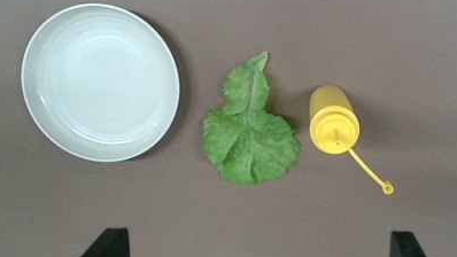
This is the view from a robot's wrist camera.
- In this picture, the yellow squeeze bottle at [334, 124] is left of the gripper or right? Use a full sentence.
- From the hand's current position, the yellow squeeze bottle at [334, 124] is to the right.
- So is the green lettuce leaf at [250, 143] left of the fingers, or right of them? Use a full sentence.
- In this image, the green lettuce leaf at [250, 143] sits on the gripper's left.
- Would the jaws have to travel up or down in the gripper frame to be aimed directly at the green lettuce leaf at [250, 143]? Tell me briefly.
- You'd move down.
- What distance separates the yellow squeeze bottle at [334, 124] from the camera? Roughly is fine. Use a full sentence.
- The distance between the lens and the yellow squeeze bottle at [334, 124] is 413 mm.
